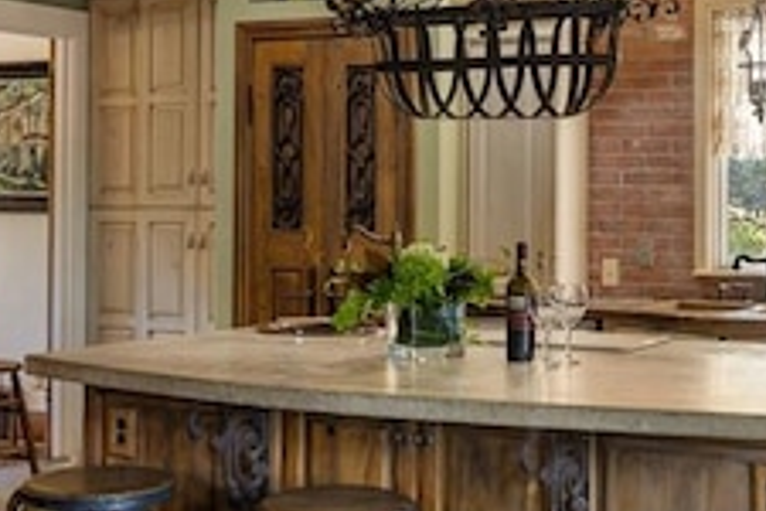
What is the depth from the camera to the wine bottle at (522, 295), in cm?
388.3
